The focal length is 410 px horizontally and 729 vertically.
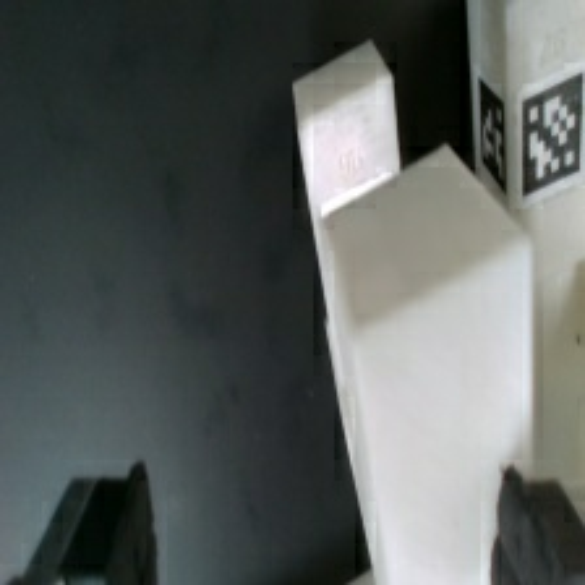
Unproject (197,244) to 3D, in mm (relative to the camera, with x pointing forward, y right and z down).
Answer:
(175, -42, -10)

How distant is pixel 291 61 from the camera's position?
165 millimetres

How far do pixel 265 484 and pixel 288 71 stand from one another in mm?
109

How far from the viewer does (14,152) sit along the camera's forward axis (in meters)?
0.160

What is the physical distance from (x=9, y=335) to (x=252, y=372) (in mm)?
102

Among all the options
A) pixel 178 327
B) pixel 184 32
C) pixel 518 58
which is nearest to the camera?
pixel 518 58

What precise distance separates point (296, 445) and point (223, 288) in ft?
0.185

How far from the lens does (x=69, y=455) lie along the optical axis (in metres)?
0.188

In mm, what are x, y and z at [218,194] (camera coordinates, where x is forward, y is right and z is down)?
(172, -33, -22)

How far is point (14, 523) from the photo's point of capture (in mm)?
192

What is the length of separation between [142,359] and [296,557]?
0.095 metres

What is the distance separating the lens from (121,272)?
0.174 metres

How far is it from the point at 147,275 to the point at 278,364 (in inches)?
2.40

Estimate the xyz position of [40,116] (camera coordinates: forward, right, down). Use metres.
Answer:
(0.159, -0.098, -0.037)

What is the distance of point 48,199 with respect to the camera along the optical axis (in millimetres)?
165

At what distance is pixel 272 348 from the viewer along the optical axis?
18.8 centimetres

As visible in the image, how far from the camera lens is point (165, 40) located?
0.519 feet

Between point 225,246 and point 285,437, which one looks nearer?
point 225,246

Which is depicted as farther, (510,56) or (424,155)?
(424,155)

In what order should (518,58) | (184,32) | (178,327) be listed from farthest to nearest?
(178,327)
(184,32)
(518,58)

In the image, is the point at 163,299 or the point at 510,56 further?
the point at 163,299

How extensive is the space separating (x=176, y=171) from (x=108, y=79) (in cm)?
3.1

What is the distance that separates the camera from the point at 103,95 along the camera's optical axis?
0.160 metres
